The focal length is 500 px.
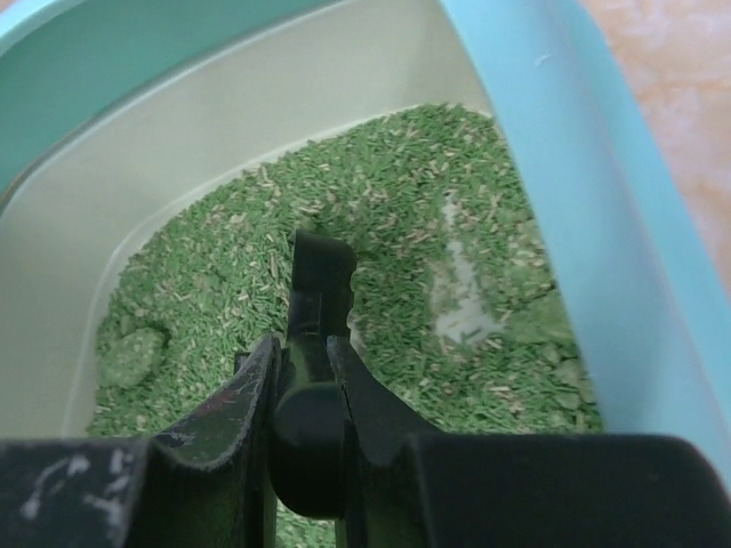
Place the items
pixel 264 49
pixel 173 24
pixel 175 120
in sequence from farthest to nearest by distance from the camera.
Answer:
1. pixel 175 120
2. pixel 264 49
3. pixel 173 24

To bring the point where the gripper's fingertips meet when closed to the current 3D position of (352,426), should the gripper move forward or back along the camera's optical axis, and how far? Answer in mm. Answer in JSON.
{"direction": "back", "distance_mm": 66}

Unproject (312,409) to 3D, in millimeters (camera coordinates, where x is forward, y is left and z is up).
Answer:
(91, 10, -25)

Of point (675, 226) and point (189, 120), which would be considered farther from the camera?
point (189, 120)

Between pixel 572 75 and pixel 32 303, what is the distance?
12.02 inches

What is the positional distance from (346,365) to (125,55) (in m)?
0.167

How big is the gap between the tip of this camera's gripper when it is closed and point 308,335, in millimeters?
25

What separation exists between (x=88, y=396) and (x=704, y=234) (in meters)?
0.344

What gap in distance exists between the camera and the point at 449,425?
23.7 centimetres

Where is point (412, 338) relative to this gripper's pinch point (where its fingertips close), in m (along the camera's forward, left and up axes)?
(0.103, -0.040, -0.011)

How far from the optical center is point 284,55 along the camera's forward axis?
228 millimetres

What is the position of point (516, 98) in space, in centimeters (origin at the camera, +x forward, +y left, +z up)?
(9.8, -2.9, 3.4)

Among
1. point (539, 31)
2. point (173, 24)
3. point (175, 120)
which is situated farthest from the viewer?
point (175, 120)

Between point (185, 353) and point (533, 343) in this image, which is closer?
point (533, 343)

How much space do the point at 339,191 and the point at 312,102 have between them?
0.162 feet

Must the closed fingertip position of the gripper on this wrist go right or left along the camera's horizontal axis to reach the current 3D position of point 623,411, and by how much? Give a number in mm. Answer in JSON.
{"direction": "right", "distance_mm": 57}

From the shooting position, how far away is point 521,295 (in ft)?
0.762

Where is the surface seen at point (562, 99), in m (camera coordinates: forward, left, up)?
(0.095, -0.037, 0.033)

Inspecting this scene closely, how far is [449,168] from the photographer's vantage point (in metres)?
0.258

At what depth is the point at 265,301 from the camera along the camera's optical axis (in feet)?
0.933

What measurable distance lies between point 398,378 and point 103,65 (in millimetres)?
193

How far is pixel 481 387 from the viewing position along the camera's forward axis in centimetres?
23.4

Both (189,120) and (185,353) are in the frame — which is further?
(185,353)

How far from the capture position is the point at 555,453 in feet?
0.114

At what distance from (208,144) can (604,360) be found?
248 mm

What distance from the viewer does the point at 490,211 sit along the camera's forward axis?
24.7cm

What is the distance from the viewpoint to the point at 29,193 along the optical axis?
258mm
